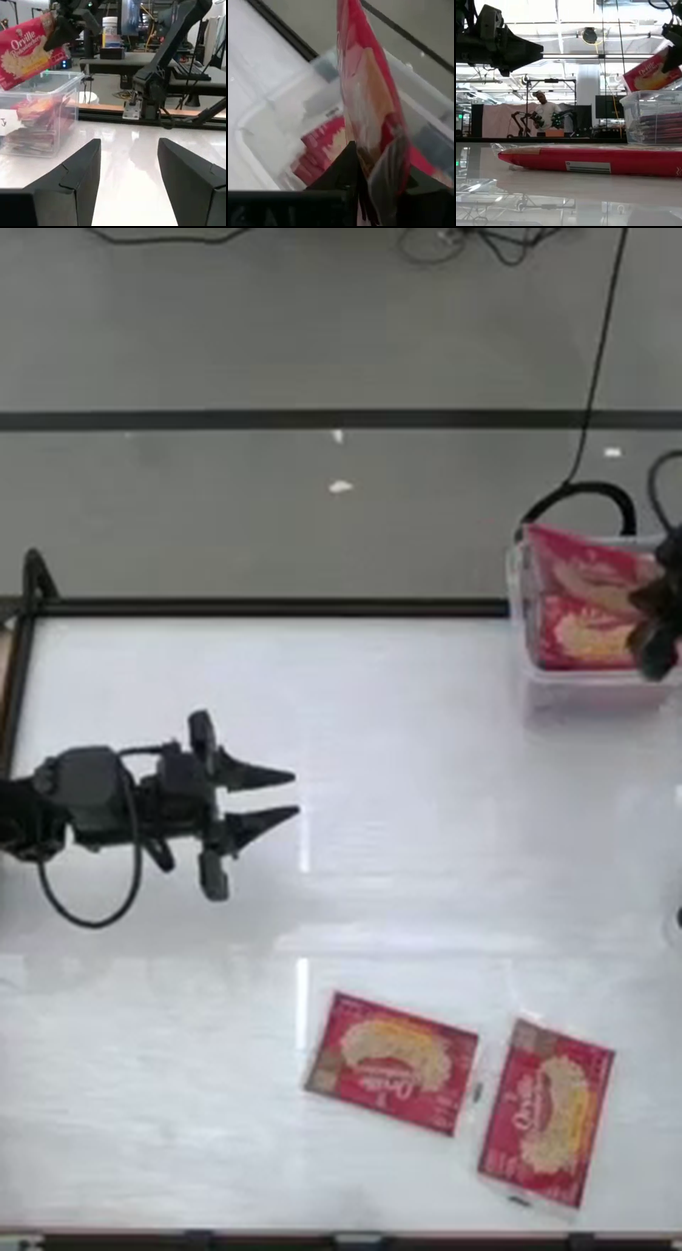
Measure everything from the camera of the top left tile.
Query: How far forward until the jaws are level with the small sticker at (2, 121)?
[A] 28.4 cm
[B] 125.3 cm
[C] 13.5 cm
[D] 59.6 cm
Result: [A] 28.4 cm
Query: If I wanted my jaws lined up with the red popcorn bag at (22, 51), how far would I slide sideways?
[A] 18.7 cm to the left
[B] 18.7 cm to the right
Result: [A] 18.7 cm to the left
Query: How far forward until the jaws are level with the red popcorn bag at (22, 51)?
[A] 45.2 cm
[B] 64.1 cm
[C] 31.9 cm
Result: [C] 31.9 cm
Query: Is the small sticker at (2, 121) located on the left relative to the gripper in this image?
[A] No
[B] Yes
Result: [B] Yes
